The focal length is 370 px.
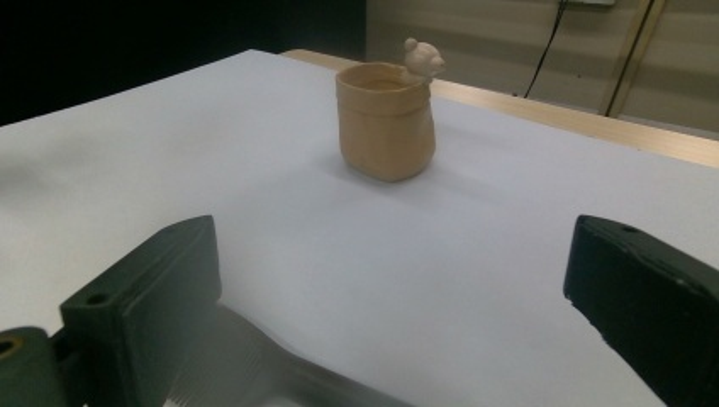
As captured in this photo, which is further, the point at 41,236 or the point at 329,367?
the point at 41,236

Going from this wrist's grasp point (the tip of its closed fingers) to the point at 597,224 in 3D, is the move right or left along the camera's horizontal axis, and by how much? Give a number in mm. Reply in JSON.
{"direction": "right", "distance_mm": 44}

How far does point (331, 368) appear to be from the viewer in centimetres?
18.8

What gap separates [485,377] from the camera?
0.589 ft

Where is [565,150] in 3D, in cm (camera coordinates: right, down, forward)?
(19.0, -4.8, 33.6)

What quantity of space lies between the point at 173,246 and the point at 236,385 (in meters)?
0.136

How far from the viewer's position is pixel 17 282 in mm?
248

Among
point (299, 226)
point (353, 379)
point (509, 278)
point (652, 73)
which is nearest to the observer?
point (353, 379)

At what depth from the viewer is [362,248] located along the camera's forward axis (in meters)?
0.254

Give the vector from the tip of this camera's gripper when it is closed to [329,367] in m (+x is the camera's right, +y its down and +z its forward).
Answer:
(-0.024, 0.078, 0.077)

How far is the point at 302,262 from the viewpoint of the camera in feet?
0.812

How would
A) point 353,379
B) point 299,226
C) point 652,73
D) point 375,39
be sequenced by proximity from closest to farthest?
point 353,379
point 299,226
point 652,73
point 375,39

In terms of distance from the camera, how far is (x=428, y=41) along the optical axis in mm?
1629

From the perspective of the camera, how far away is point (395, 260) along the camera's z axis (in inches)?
9.58

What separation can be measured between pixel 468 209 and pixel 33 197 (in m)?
0.379

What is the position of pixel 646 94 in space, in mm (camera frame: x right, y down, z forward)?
(954, -360, 1210)

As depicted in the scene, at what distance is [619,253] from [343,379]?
13.2 centimetres

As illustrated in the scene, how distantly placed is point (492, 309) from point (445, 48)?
1.586 meters

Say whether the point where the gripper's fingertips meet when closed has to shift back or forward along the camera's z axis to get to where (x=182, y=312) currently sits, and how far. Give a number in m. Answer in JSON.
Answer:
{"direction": "back", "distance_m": 0.040}

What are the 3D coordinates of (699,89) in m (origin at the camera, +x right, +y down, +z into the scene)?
(1.038, -0.347, 1.117)

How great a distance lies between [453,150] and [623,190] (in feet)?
0.452

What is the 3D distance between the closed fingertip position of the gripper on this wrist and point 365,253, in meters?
0.140

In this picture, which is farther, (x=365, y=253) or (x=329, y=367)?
(x=365, y=253)

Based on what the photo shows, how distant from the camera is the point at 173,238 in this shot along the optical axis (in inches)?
3.12

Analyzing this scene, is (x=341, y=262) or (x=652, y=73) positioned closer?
(x=341, y=262)

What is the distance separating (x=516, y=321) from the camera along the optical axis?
0.202 meters

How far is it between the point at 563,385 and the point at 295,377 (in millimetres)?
128
